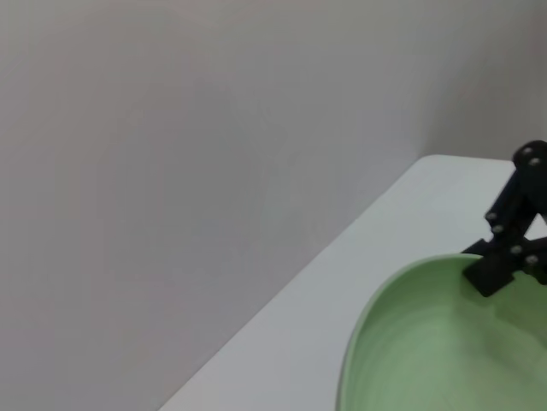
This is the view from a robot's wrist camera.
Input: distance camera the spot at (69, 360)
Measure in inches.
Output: roughly 16.1 in
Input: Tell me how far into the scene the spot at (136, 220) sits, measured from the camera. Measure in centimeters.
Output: roughly 42.4 cm
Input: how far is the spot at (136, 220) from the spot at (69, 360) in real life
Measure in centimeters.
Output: roughly 11.9 cm
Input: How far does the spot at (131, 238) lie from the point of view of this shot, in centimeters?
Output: roughly 42.4 cm
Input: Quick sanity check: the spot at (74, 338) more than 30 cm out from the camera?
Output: yes
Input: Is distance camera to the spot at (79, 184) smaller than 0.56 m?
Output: yes
